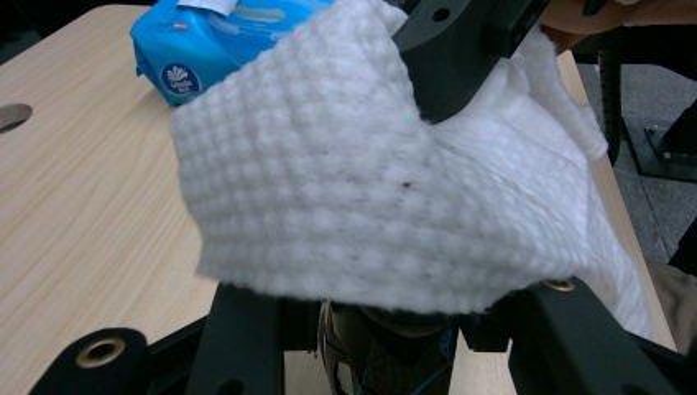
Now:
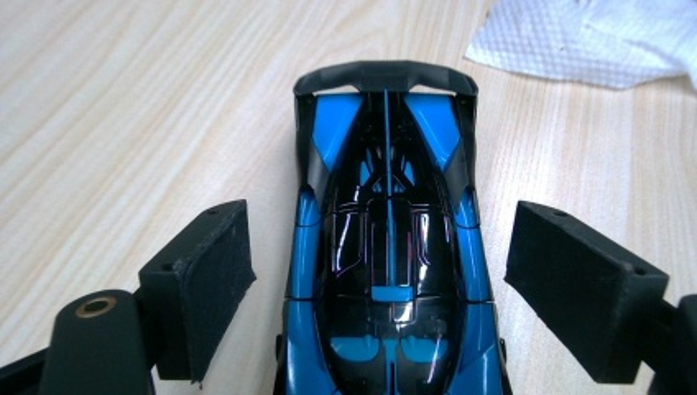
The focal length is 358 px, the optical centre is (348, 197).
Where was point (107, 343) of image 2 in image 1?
on the gripper
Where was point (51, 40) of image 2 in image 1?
[29, 213]
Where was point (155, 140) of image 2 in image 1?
[110, 285]
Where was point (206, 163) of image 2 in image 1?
[150, 299]
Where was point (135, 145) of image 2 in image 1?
[93, 291]
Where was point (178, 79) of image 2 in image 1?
[130, 234]
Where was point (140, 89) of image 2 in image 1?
[100, 245]
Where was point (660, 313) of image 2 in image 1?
on the gripper
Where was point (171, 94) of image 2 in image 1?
[124, 246]
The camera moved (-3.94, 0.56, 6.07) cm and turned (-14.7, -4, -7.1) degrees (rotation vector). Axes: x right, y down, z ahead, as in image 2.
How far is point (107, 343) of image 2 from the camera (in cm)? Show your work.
Match in image 1: it moves with the camera, so can't triangulate
Depth by eye ~ 5.3 cm
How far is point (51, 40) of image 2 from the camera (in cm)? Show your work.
Match in image 1: (29, 213)
Lens distortion: small
Corrected for the turn = (29, 213) rotated by (14.7, 4, 7.1) degrees = (67, 84)
Disparity in y = 84 - 40 = 44 px
Pixels from centre = 84 - 197 = -113 px
Depth = (focal length * move down - pixels from centre * move ahead) / disparity = (358 * 0.56 - (-113) * 6.07) / 44 = (200.48 - (-685.91)) / 44 = 886.39 / 44 = 20.1 cm
